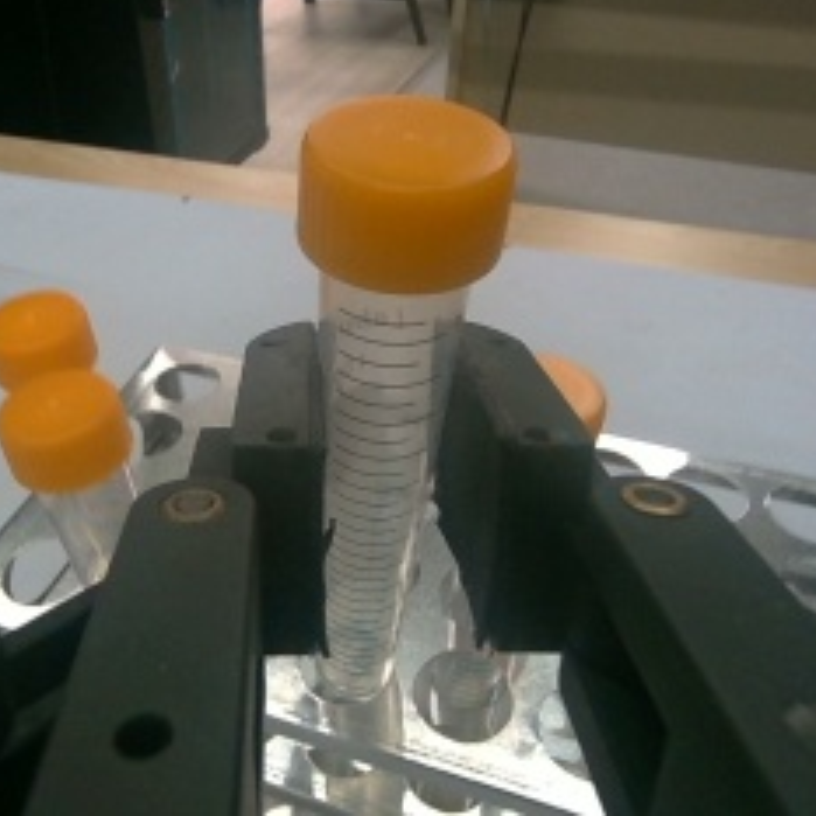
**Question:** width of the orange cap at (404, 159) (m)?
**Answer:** 0.018 m.

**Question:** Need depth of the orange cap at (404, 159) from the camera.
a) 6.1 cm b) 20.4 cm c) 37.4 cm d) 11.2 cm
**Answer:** a

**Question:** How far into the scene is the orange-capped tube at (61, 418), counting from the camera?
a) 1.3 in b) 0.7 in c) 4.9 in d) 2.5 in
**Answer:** c

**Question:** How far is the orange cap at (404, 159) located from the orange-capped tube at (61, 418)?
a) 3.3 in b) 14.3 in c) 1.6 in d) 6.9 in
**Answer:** a

